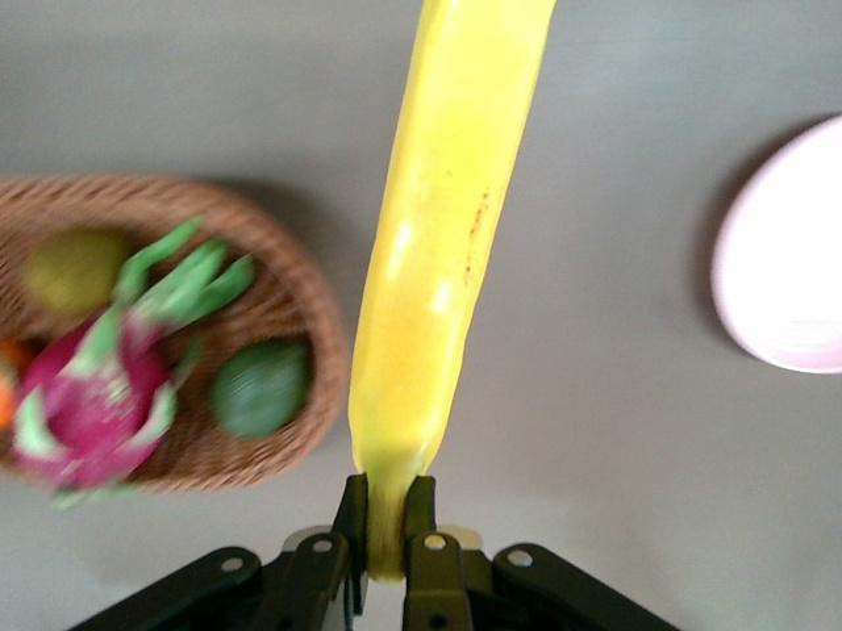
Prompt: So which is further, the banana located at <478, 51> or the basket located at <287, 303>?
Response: the basket

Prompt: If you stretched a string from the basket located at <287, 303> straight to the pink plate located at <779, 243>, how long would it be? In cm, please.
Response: 37.9 centimeters

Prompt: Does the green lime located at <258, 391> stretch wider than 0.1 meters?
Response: no

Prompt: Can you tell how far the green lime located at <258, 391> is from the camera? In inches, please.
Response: 14.4 inches

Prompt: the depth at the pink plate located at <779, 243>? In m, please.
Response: 0.381 meters

